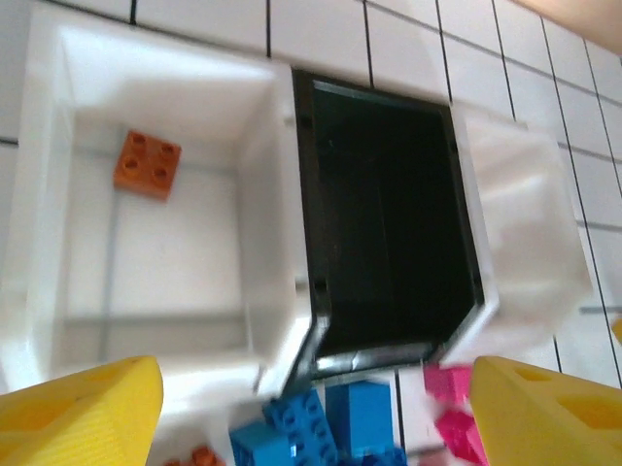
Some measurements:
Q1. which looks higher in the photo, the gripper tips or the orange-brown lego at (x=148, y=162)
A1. the orange-brown lego at (x=148, y=162)

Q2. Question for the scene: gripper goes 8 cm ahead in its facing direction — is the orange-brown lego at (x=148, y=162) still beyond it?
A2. yes

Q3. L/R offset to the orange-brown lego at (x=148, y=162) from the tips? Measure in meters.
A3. left: 0.097

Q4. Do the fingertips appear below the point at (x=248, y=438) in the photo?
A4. no

